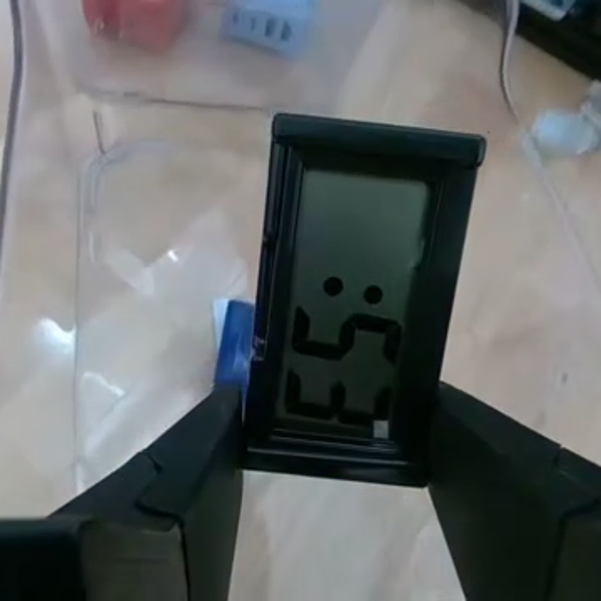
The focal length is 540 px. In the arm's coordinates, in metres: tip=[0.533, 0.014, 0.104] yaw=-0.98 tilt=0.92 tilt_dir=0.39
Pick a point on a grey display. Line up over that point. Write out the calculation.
Grey display: at (356, 292)
Where the gripper would land: (328, 400)
Gap right in the picture ≈ -0.002 m
Gap up in the picture ≈ 0.012 m
Picture right, in the arm's axes = (cos(yaw), sin(yaw)) = (cos(-0.98), sin(-0.98)) = (0.557, -0.830)
Picture up, in the arm's axes = (-sin(yaw), cos(yaw)) = (0.830, 0.557)
Move = gap right × picture right + gap up × picture up = -0.002 × (0.557, -0.830) + 0.012 × (0.830, 0.557) = (0.009, 0.008) m
Target = tip + move = (0.533, 0.014) + (0.009, 0.008) = (0.542, 0.022) m
Distance to move = √(0.009² + 0.008²) = 0.012 m
Lined up already (within 0.02 m)? 0.012 < 0.02, so yes
